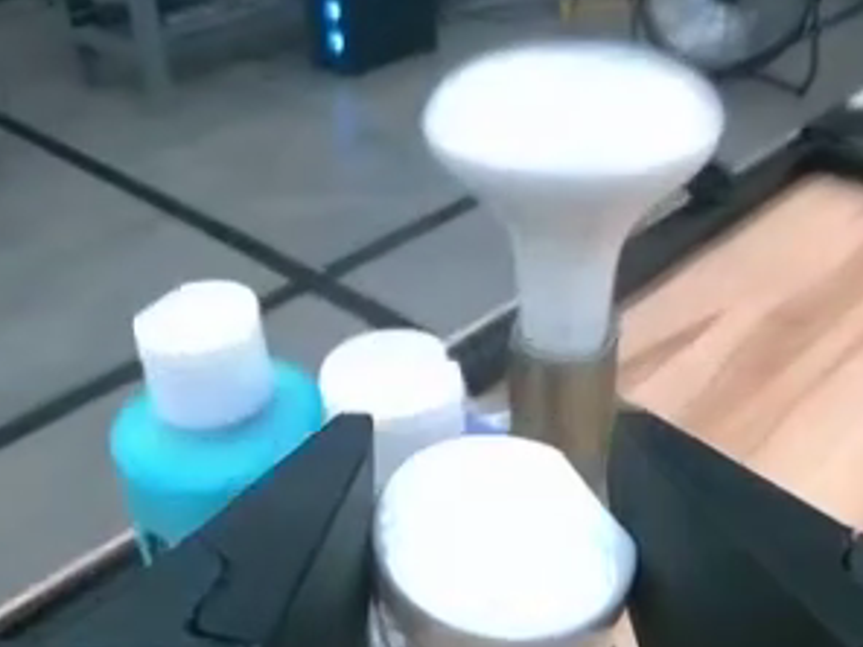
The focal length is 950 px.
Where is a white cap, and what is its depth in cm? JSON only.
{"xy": [202, 354], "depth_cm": 19.8}
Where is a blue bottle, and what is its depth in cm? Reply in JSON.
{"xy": [223, 412], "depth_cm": 20.4}
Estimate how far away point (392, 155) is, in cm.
293.3
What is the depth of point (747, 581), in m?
0.07
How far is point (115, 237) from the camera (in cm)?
258.9
